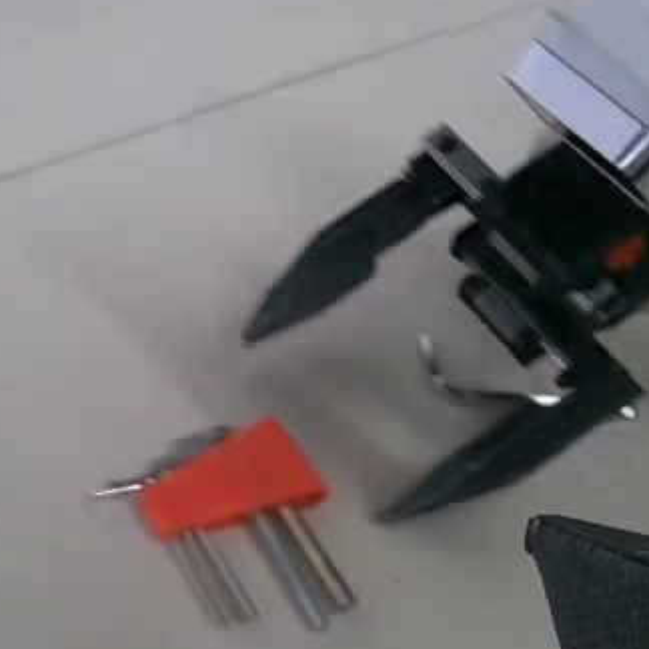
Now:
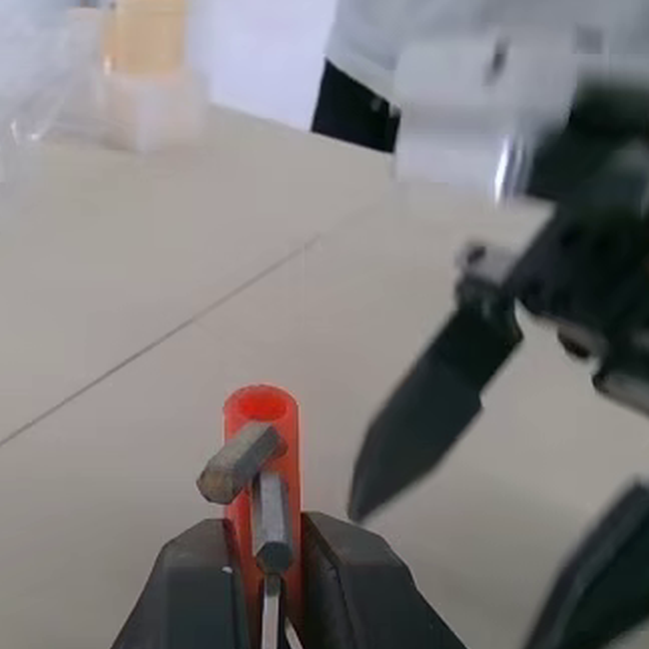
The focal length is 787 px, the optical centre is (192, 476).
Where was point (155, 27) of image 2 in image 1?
out of view
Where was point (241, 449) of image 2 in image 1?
moved
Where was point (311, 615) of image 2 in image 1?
on the gripper
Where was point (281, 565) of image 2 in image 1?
on the gripper
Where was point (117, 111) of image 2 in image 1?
out of view
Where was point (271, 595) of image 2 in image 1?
on the gripper
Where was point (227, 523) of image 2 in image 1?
on the gripper
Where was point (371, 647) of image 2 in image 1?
on the gripper
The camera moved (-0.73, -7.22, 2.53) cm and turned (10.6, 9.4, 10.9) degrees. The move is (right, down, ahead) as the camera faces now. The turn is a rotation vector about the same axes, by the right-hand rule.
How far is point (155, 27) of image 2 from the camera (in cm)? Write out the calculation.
Same point in image 1: out of view, so can't triangulate
Depth by eye ≈ 64.1 cm
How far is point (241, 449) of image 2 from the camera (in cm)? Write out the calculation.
Same point in image 1: it moved, so can't triangulate
Depth by eye ≈ 8.7 cm
